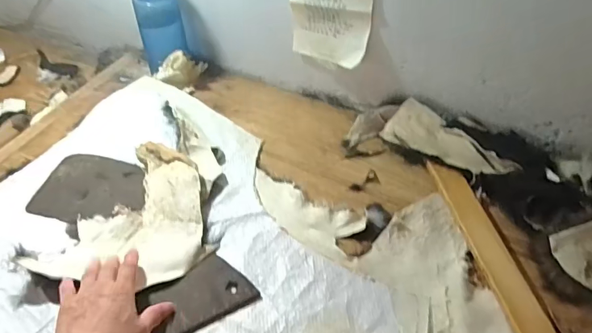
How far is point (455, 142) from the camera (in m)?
0.688
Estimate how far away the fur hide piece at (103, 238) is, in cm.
60.9
